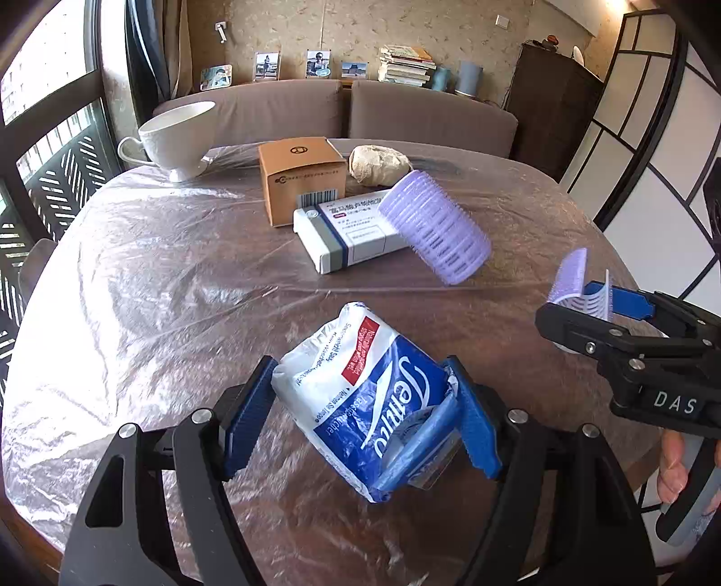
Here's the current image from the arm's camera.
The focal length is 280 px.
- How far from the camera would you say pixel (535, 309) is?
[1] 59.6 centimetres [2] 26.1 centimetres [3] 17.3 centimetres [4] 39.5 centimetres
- [3] 17.3 centimetres
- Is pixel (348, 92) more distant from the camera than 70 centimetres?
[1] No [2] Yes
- [2] Yes
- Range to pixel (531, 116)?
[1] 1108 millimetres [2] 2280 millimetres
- [1] 1108 millimetres
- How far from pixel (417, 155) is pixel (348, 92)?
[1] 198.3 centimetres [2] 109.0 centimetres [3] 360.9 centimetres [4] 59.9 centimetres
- [2] 109.0 centimetres
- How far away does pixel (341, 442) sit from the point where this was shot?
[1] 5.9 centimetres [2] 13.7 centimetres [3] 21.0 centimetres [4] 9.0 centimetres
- [4] 9.0 centimetres
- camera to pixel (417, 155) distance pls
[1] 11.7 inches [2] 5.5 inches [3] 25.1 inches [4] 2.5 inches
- [1] 11.7 inches
